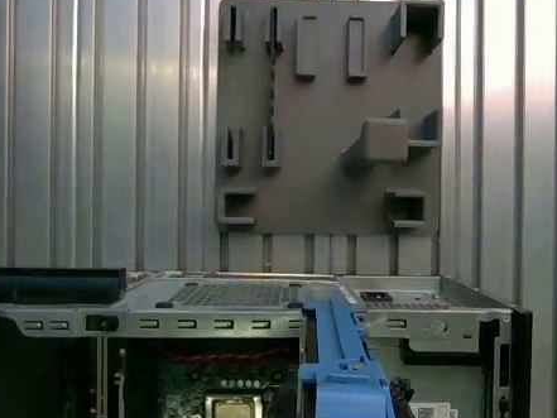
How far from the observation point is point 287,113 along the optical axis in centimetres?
45.7

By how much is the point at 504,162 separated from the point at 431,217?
0.291ft

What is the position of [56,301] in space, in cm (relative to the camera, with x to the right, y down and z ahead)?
(-13.9, 5.8, 32.0)

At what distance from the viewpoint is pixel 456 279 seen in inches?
18.22

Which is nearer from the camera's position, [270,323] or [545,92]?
[270,323]

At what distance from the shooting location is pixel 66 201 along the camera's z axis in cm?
47.5

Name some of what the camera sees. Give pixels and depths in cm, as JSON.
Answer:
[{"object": "motherboard", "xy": [231, 414], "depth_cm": 45.0}]

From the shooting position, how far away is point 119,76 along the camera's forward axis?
47.3 centimetres

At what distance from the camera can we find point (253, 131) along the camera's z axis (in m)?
0.459

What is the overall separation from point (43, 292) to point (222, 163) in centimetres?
17.9

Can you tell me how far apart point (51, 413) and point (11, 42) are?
33.7 centimetres

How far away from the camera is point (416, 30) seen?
0.454 m

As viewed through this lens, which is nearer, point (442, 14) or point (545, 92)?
point (442, 14)

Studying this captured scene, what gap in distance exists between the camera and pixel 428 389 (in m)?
0.309

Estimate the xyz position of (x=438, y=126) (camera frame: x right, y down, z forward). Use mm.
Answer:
(138, -70, 421)

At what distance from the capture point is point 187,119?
1.546 feet

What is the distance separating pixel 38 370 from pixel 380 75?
1.258 ft
